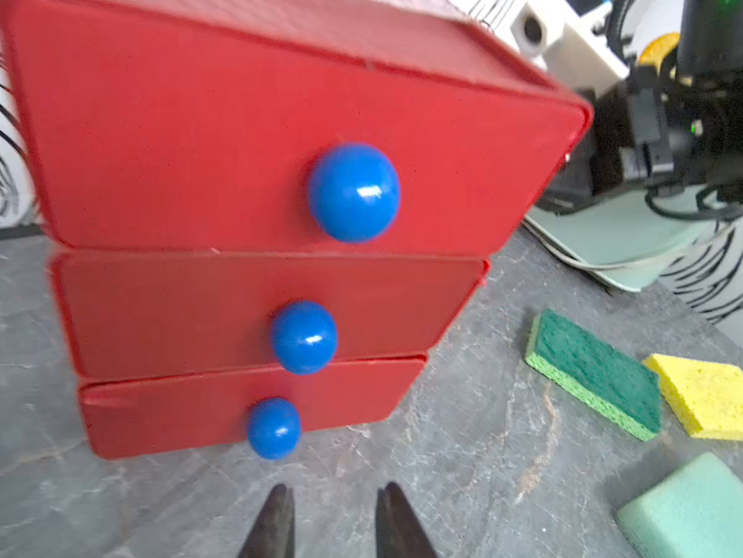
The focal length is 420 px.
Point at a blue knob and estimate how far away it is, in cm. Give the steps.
Position in the image: (356, 179)
Edges: (308, 193), (400, 193)
Size in pixels = 400 - 308 = 92 px
Actual size ~ 2.9 cm
Distance = focal length * actual size / size in pixels = 420 * 2.9 / 92 = 13.2 cm
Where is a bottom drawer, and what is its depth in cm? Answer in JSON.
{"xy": [166, 414], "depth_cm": 21.4}
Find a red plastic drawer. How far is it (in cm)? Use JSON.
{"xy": [158, 313], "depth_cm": 16.4}
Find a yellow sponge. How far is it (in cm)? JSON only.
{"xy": [714, 398], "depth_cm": 40.2}
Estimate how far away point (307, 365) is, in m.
0.176
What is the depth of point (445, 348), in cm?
36.8
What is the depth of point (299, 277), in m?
0.174
